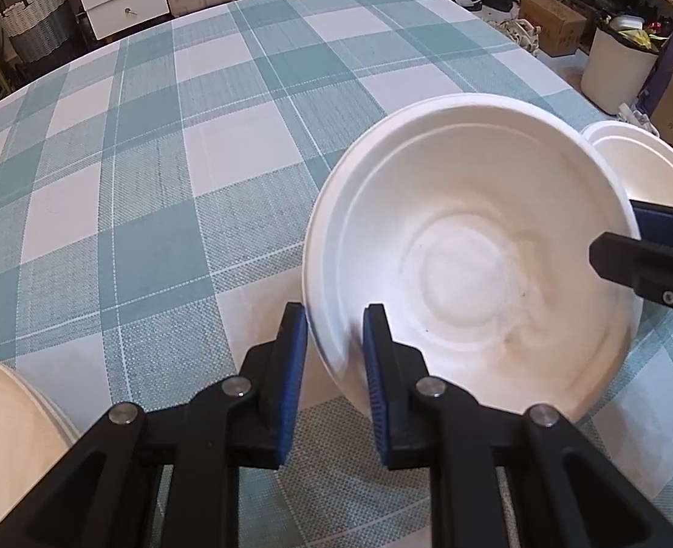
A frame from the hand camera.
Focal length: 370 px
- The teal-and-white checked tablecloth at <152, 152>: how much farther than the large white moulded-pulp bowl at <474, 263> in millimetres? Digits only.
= 123
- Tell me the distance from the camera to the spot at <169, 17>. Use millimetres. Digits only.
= 1418
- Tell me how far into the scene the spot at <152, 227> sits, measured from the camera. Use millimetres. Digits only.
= 254
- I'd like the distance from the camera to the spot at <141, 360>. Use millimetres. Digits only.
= 207
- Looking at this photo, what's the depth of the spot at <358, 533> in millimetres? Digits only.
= 160
